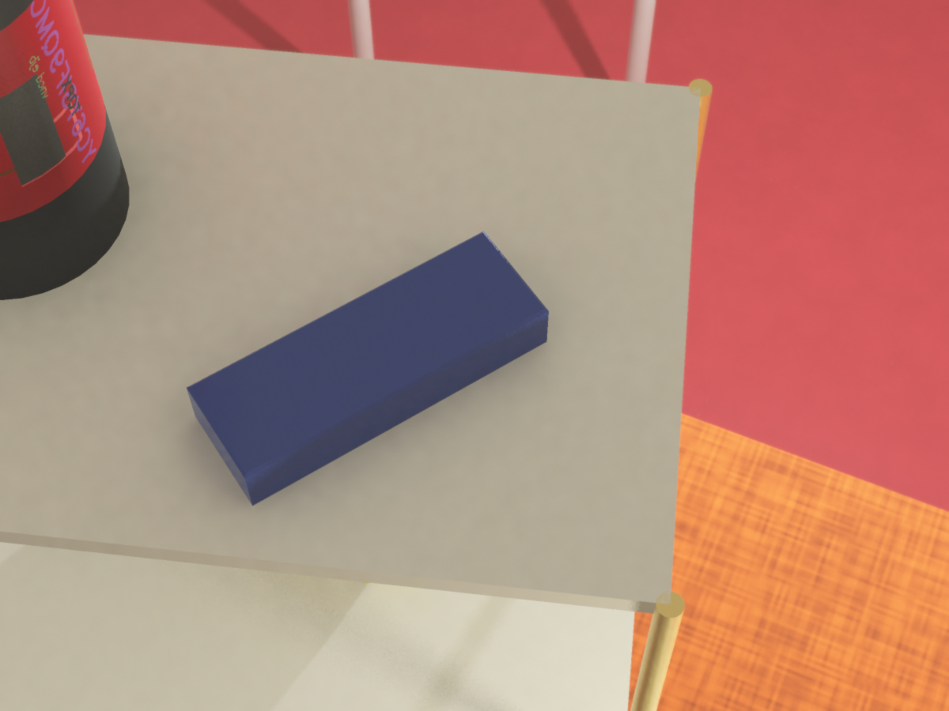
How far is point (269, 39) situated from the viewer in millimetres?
2382

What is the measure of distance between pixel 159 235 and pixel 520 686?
24.2 centimetres

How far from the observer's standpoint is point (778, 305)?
2.120 meters

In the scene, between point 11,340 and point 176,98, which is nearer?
point 11,340

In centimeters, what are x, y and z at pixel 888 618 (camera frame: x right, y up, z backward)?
(28.1, -17.8, -106.2)

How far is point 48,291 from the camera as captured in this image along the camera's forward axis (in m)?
0.510

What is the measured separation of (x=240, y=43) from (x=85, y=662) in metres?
1.849

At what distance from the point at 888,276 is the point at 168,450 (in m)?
1.797

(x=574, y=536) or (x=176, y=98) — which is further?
(x=176, y=98)

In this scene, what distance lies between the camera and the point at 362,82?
0.557m

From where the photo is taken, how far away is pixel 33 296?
50.9 centimetres

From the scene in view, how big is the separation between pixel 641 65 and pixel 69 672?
163.4cm

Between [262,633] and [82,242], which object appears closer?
[82,242]

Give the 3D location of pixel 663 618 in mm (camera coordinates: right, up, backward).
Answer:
(54, -76, -450)

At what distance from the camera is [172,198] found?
53.0 cm

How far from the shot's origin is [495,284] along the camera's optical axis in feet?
1.596

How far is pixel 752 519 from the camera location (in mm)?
1101

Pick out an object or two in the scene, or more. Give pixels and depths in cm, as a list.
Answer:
- block (368,366): 47.1 cm
